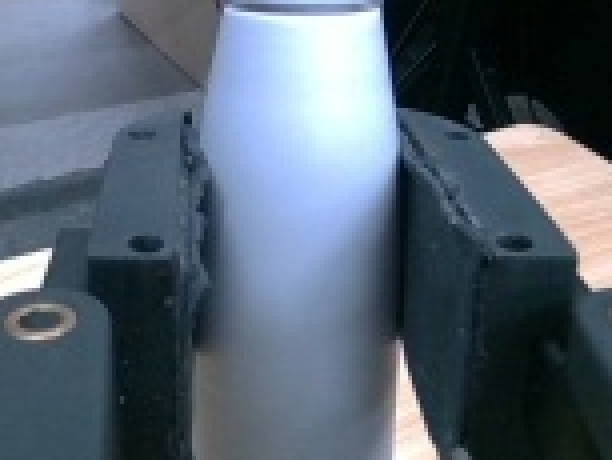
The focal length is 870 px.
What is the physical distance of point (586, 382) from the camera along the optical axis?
2.84 inches

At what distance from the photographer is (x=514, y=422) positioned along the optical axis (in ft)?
0.273

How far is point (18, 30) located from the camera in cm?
186.7

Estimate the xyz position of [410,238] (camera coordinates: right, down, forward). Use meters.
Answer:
(0.011, 0.001, 0.096)

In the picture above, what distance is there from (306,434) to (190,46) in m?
1.752

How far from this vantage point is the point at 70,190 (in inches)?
56.78

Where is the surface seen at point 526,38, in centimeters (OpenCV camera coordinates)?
(33.5, -29.9, 136.5)

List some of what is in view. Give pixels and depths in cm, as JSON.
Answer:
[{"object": "white toothbrush", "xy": [294, 154], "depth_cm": 9.0}]

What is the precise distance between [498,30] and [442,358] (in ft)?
4.460

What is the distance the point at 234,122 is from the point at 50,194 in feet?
4.597

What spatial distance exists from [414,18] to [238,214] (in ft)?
4.496

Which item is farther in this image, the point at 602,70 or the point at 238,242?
the point at 602,70

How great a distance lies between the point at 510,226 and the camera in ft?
0.267

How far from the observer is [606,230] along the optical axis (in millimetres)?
544

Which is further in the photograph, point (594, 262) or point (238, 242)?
point (594, 262)

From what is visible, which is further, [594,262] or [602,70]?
[602,70]

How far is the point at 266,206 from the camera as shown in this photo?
0.091 meters

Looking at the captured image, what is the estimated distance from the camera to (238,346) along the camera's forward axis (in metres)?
0.094
